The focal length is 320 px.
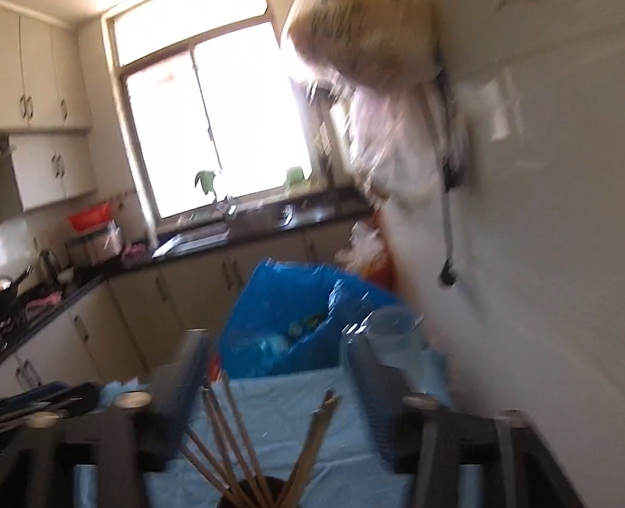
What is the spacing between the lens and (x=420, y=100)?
0.524 meters

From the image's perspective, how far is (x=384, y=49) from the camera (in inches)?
15.08

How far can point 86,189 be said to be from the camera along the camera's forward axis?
175.7 centimetres

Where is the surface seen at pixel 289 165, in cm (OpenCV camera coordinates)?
(-14.1, -56.7, 200.7)

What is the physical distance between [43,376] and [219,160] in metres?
1.632

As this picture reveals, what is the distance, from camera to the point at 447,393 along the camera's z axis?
45.5 cm

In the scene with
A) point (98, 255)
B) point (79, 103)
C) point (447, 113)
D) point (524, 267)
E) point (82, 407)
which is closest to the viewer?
point (82, 407)

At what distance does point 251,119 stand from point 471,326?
5.917 feet

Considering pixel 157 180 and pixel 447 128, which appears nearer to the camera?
pixel 447 128

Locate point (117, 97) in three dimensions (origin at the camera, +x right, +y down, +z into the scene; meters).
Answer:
(-1.308, -1.092, 1.737)

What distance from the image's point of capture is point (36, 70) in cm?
113.8

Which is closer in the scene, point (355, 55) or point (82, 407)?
point (82, 407)

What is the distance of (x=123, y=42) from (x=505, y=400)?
275.0 cm

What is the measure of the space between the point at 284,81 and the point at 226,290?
132.7 centimetres

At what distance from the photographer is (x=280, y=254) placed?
1.495m

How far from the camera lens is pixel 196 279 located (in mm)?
1522

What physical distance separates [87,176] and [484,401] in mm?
2388

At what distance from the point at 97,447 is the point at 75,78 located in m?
2.503

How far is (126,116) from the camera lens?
1826 mm

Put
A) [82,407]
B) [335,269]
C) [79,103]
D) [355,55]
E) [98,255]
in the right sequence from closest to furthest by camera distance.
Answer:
[82,407] < [355,55] < [335,269] < [98,255] < [79,103]

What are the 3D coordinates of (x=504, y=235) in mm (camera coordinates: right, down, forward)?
(278, -27, 407)

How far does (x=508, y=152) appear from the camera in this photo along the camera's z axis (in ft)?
1.130

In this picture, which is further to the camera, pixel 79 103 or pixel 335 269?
pixel 79 103
